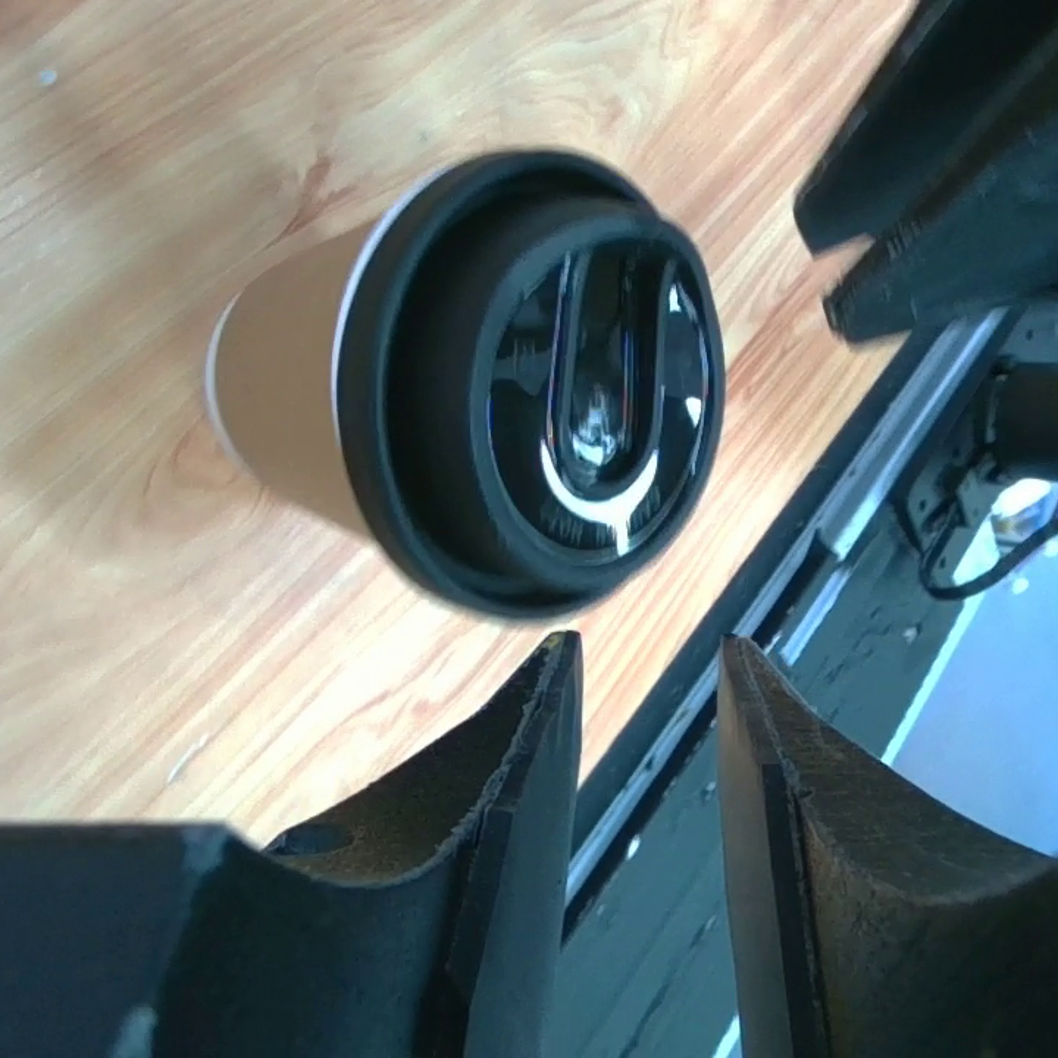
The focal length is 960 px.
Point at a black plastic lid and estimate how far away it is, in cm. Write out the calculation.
Position in the image: (532, 357)
Edge pixels: (531, 153), (531, 616)
Size in the image = 616 − 153 = 463 px
Actual size ≈ 8.2 cm
Depth = focal length × actual size ÷ size in the image = 960 × 8.2 ÷ 463 = 17.0 cm
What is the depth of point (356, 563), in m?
0.26
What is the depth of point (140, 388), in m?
0.22
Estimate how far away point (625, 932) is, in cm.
35.9
